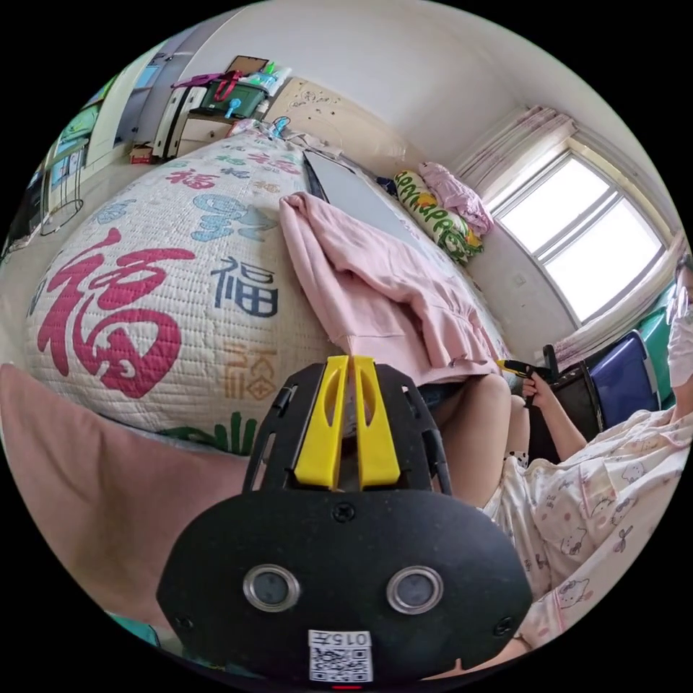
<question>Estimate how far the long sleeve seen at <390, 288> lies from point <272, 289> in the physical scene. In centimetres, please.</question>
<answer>Straight line: 26.2 centimetres.</answer>
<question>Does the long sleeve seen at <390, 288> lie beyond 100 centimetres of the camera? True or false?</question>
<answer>false</answer>
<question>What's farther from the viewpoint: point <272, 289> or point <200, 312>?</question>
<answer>I'd go with point <272, 289>.</answer>
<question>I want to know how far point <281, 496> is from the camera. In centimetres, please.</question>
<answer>Approximately 5.0 centimetres.</answer>
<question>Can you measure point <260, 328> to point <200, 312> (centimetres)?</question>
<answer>Around 9.9 centimetres, point to point.</answer>
